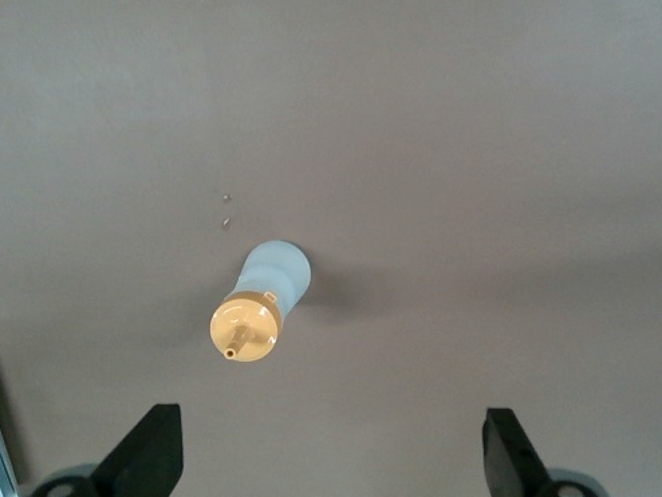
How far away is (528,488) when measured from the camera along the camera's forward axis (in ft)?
0.366

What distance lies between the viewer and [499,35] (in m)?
0.481

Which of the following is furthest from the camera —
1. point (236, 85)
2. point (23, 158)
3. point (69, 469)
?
point (69, 469)

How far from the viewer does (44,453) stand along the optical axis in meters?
0.643

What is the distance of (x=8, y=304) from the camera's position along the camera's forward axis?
0.597m

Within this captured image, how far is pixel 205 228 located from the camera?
55.5cm

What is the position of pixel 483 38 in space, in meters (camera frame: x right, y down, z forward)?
(0.147, -0.204, 0.483)

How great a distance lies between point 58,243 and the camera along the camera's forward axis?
1.883 feet

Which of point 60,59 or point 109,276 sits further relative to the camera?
point 109,276

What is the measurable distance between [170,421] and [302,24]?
0.435 m

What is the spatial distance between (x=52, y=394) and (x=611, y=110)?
0.682m

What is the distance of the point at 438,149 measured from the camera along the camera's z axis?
1.686ft

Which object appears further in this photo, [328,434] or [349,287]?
[328,434]

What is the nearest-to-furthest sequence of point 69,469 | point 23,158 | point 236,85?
point 236,85
point 23,158
point 69,469

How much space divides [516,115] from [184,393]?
47.1cm

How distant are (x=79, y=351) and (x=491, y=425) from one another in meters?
0.570

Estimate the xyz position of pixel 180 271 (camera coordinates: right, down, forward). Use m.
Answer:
(-0.160, 0.024, 0.570)

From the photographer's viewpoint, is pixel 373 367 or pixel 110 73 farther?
pixel 373 367

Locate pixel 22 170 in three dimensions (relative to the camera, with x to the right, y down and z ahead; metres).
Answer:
(-0.318, -0.081, 0.557)

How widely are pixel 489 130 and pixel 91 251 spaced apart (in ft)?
1.430

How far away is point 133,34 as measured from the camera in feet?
1.677

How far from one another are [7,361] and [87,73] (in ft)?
1.107

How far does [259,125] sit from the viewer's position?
52.3cm
